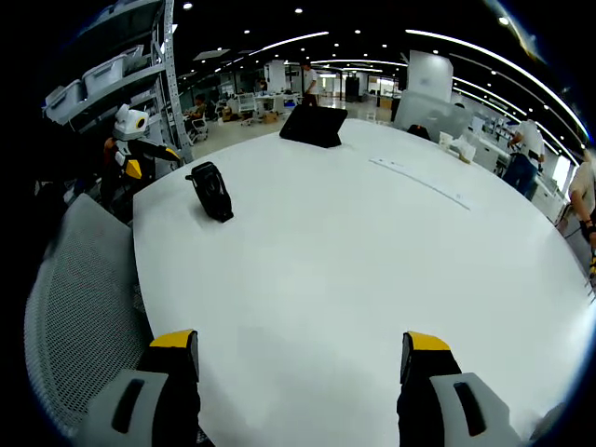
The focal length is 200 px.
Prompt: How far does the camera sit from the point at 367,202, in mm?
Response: around 325mm

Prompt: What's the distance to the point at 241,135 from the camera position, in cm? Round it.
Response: around 307cm

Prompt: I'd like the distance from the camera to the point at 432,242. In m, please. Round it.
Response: around 0.25m

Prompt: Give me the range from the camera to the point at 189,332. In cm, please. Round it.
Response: around 9cm

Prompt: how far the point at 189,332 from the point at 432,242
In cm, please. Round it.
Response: around 32cm

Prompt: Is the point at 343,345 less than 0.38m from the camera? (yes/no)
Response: yes

